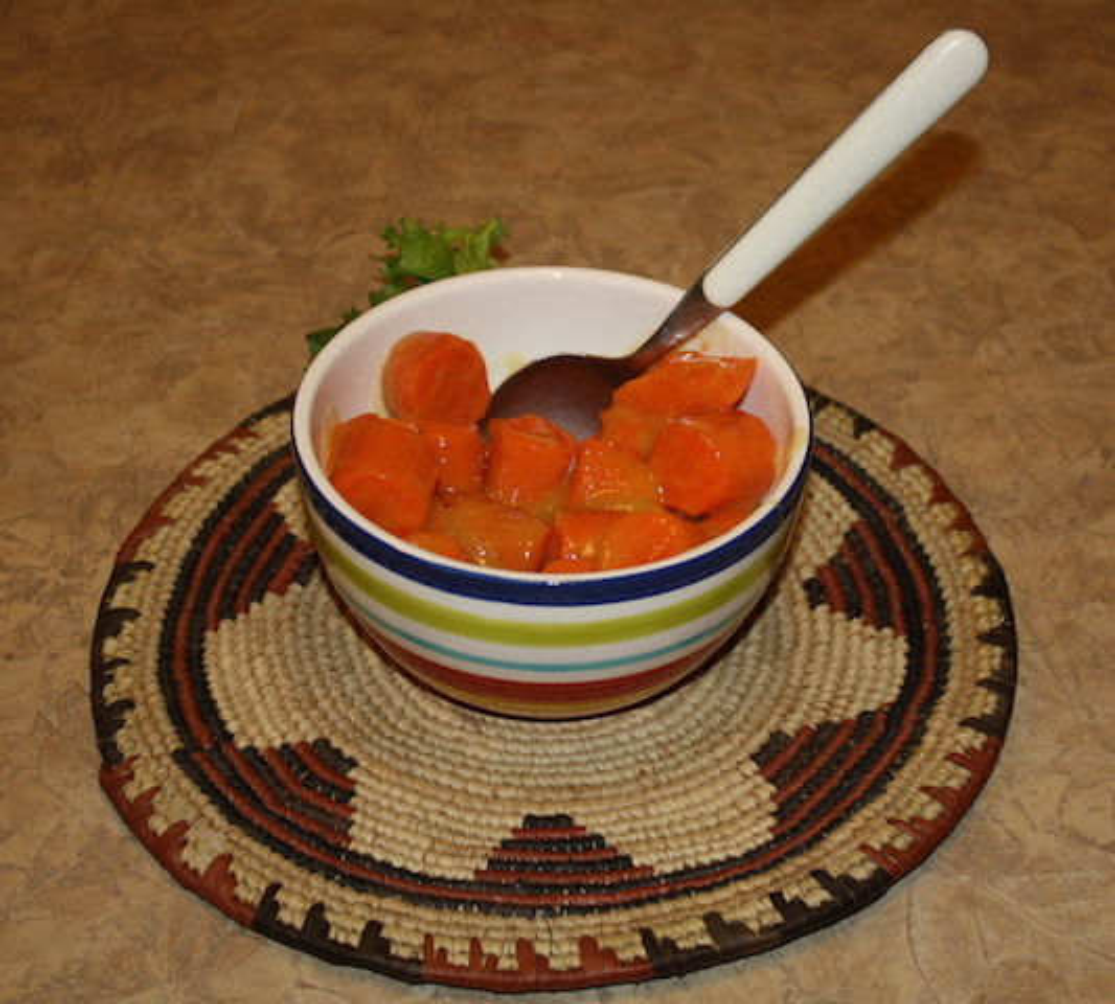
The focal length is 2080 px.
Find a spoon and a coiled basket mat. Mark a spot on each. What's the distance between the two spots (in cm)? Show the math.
Spoon: pixel (762, 239), depth ≈ 58.0 cm
Coiled basket mat: pixel (551, 797), depth ≈ 56.8 cm
Difference across the image ≈ 16.5 cm
Depth difference = 58.0 − 56.8 = 1.2 cm
Total distance = √(difference across the image² + depth difference²) = √(16.5² + 1.2²) = 16.5 cm
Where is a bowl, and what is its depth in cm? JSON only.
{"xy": [540, 609], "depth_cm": 52.1}
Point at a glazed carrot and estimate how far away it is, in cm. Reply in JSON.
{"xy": [689, 383], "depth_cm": 59.6}
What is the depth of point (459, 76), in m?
0.94
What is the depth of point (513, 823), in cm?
56.0
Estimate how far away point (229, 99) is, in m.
0.92
